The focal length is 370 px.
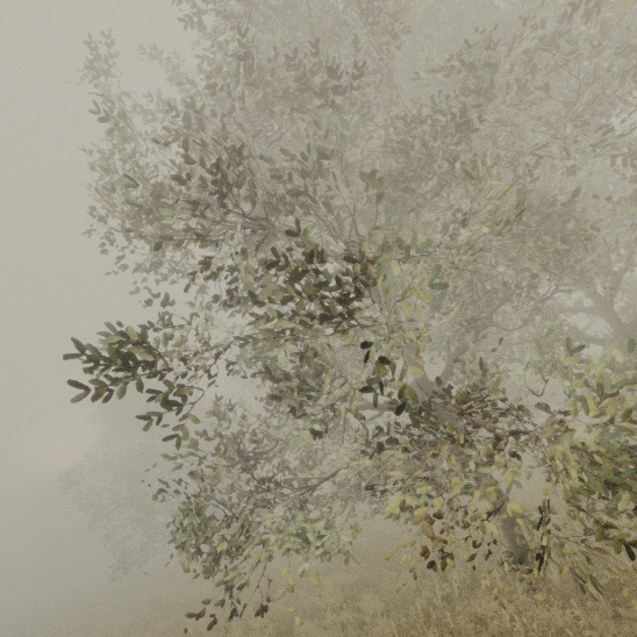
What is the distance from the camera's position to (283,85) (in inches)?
238

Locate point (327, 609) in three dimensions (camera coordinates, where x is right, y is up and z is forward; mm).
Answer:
(213, -7966, 10393)

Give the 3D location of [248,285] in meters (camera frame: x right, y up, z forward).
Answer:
(-0.92, 0.44, 4.80)

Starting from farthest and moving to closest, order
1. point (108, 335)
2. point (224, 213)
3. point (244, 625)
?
point (244, 625)
point (224, 213)
point (108, 335)

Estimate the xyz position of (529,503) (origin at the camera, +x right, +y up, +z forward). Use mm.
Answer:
(6562, -5776, 11967)

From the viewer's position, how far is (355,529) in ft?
21.7

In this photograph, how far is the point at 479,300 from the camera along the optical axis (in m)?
7.94

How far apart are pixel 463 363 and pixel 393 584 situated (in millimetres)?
8589

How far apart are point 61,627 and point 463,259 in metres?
30.4

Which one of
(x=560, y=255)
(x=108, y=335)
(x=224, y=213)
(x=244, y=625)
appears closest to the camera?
(x=108, y=335)

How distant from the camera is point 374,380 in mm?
3617

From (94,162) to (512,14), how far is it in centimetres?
1229

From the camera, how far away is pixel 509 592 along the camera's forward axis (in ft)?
25.7

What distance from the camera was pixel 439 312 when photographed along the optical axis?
29.3 feet

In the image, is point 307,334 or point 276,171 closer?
point 307,334

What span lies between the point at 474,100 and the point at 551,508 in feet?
26.1

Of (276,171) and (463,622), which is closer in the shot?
(276,171)

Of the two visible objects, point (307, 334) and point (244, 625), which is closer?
point (307, 334)

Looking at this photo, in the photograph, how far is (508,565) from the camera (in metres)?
5.03

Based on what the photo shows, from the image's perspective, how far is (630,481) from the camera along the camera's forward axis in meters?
3.94

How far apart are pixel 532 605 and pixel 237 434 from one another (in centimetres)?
595
